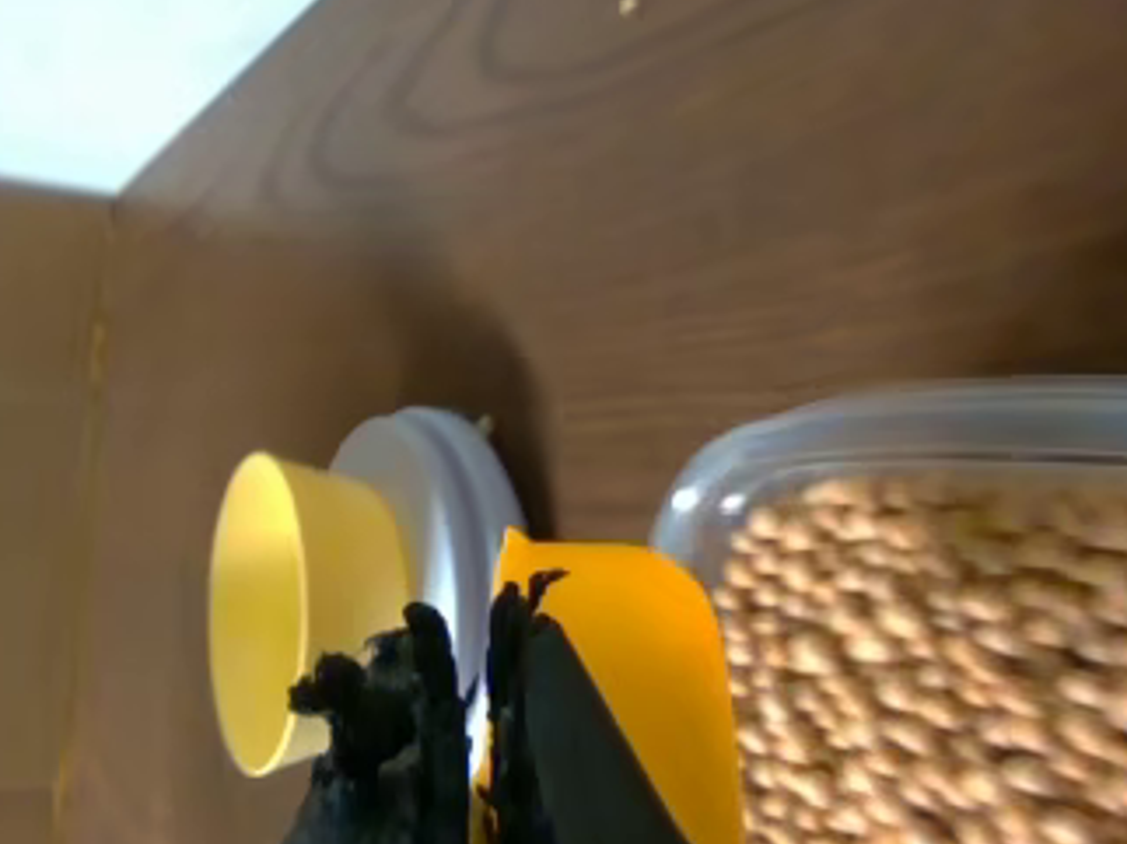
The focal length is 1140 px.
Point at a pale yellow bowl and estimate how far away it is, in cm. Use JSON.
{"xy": [306, 548], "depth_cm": 39.3}
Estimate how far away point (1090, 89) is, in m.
0.244
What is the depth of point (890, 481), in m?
0.212
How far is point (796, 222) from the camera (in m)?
0.318
